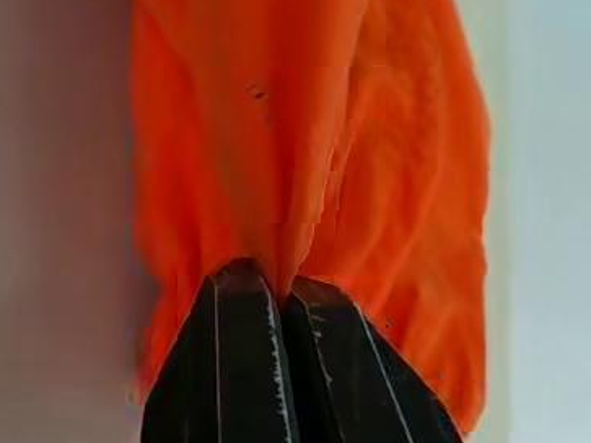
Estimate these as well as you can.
- camera to point (267, 25) distance pls
- 9.2 cm
- Guess how far the shorts near (271, 69) is from the lens.
- 9.2 cm
- What distance is point (173, 293) from the camera at?
- 11.6 cm
- the depth at point (204, 303)?
- 7.4 cm
- what is distance of point (161, 251) to the camera
- 11.7 cm
- Find the distance between point (370, 383) and the camera.
- 6.6 cm
- How far does point (342, 424) lie from the point of view of this shot?
- 6.1 cm
